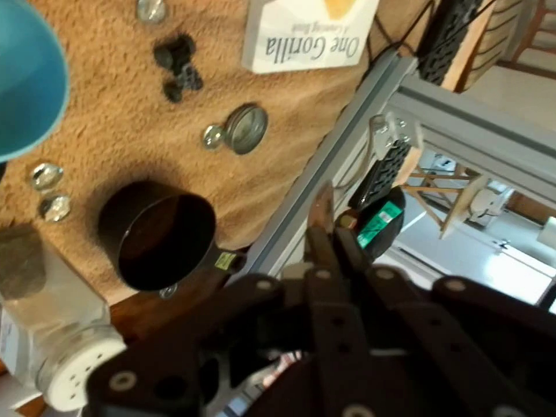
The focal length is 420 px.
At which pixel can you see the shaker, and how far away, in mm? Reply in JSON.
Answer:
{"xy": [33, 301], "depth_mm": 196}

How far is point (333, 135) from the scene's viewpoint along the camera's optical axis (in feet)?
1.603

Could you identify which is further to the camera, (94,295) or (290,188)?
(290,188)

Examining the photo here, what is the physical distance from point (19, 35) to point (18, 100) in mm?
29

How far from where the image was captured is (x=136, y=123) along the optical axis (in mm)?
270

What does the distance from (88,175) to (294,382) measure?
21.8cm

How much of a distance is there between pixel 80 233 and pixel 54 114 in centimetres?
11.2

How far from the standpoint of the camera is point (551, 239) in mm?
3816

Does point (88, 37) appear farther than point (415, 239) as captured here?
No

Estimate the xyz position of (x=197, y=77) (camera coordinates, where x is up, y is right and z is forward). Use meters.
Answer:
(0.086, -0.053, 0.277)

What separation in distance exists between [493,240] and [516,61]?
6.117ft

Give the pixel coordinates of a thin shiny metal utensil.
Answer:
(321, 207)

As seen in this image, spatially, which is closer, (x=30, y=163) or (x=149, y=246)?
(x=30, y=163)

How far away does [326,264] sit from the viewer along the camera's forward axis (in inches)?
5.35

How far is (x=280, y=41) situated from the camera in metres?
0.325

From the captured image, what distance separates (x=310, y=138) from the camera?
459 mm

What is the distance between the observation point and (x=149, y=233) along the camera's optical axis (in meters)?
0.325

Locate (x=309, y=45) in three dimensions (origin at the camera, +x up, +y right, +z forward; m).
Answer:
(0.135, 0.026, 0.356)

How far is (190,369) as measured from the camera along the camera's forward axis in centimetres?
8.8
